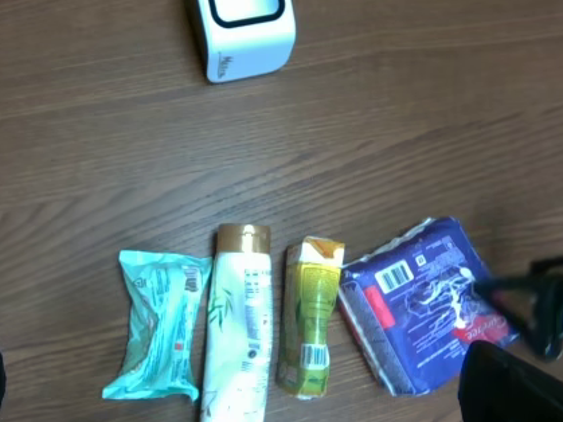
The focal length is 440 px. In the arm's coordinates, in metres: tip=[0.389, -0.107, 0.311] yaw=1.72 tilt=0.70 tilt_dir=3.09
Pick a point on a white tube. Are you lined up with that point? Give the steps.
White tube: pixel (242, 290)
Spot straight below the gripper: (168, 323)
Offset right in the image ≈ 0.061 m
Offset up in the image ≈ 0.028 m
Image right, in the arm's axes = (cos(yaw), sin(yaw)) = (cos(1.72), sin(1.72)) = (-0.149, 0.989)
Image up, in the arm's axes = (-sin(yaw), cos(yaw)) = (-0.989, -0.149)
Move = offset right × image right + offset up × image up = 0.061 × (-0.149, 0.989) + 0.028 × (-0.989, -0.149) = (-0.037, 0.056) m
Goal = tip + move = (0.389, -0.107) + (-0.037, 0.056) = (0.352, -0.051) m
Distance to move = √((-0.037)² + 0.056²) = 0.067 m
Lined up (within 0.02 m)? 0.067 ≥ 0.02, so no
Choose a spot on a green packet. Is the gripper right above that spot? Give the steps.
Green packet: pixel (164, 276)
Spot straight below the gripper: (168, 323)
Offset right in the image ≈ -0.005 m
Offset up in the image ≈ 0.041 m
Image right, in the arm's axes = (cos(yaw), sin(yaw)) = (cos(1.72), sin(1.72)) = (-0.149, 0.989)
Image up, in the arm's axes = (-sin(yaw), cos(yaw)) = (-0.989, -0.149)
Move = offset right × image right + offset up × image up = -0.005 × (-0.149, 0.989) + 0.041 × (-0.989, -0.149) = (-0.040, -0.011) m
Goal = tip + move = (0.389, -0.107) + (-0.040, -0.011) = (0.349, -0.118) m
Distance to move = √((-0.040)² + (-0.011)²) = 0.041 m
Lined up (within 0.02 m)? 0.041 ≥ 0.02, so no
